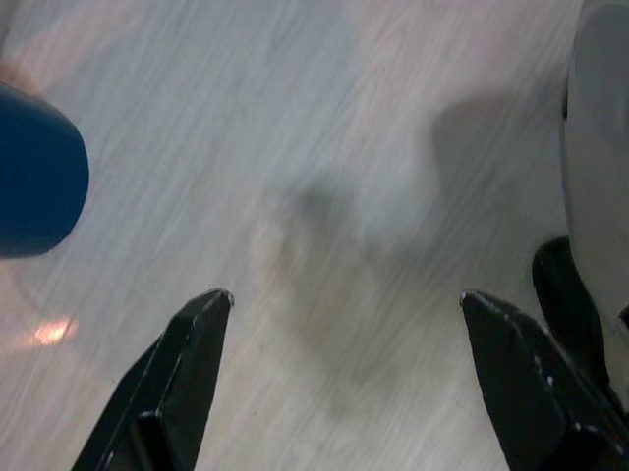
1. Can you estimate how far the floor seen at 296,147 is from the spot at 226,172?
roughly 3.5 in
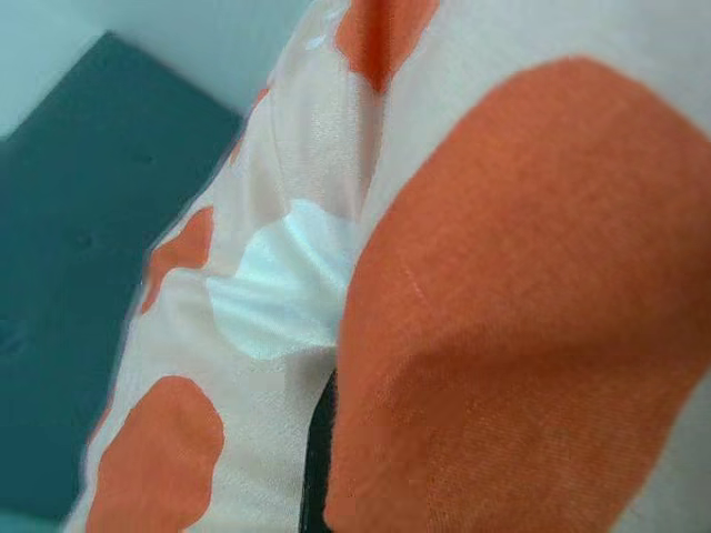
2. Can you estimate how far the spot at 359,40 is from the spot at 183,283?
roughly 3.2 in
